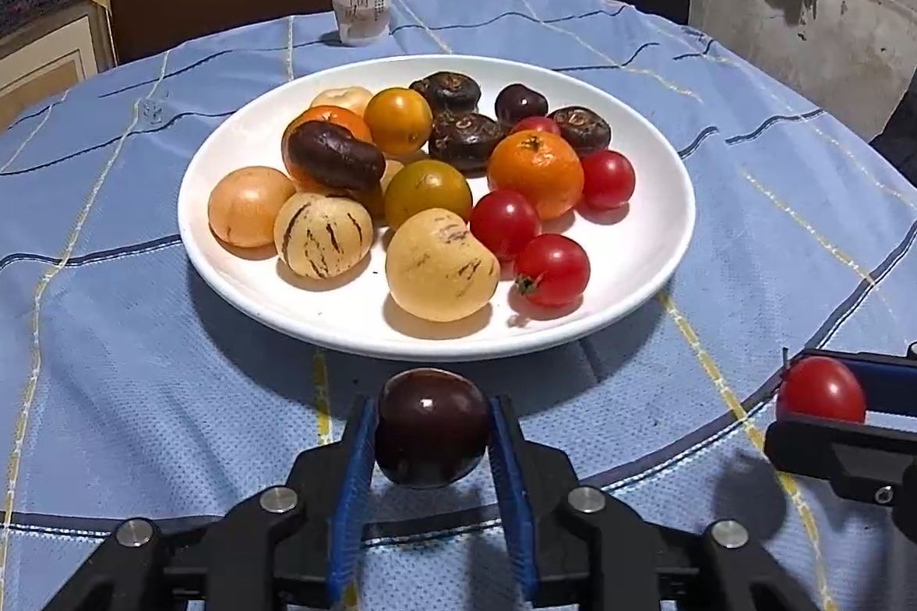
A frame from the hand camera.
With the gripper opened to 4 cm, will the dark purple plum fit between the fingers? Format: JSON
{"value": true}
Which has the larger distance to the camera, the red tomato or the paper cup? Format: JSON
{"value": "paper cup"}
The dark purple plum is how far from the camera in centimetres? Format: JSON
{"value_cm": 10.4}
